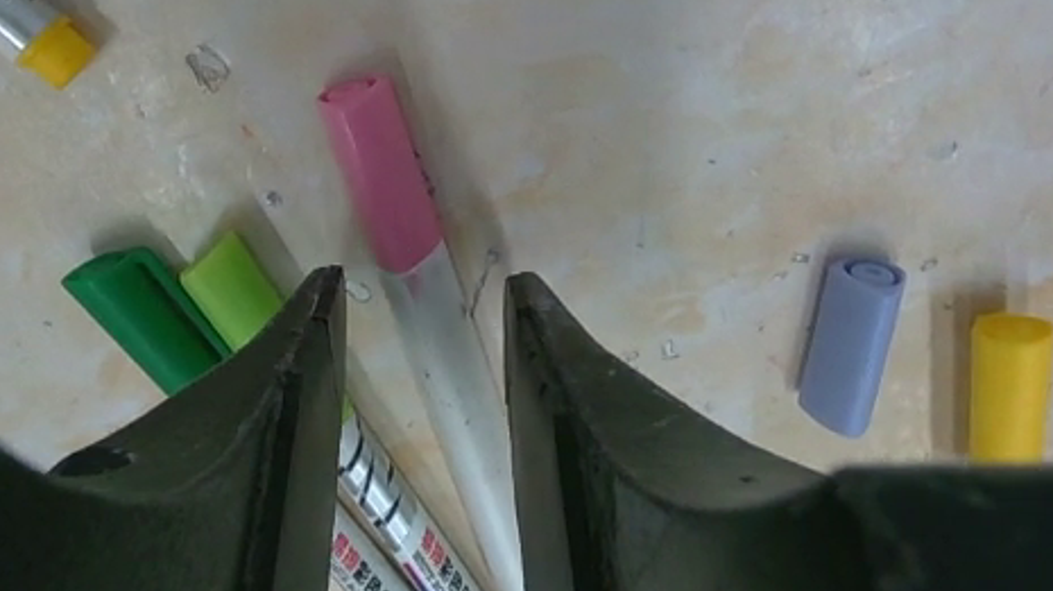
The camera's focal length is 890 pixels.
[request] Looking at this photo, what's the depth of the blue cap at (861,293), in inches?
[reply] 5.7 inches
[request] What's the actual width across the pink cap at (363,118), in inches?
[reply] 0.5 inches
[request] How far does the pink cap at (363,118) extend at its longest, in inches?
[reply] 1.3 inches
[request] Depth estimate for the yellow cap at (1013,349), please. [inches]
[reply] 5.7 inches
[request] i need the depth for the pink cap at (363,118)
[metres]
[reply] 0.138 metres
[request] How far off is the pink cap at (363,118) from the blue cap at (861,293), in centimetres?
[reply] 8.7 centimetres
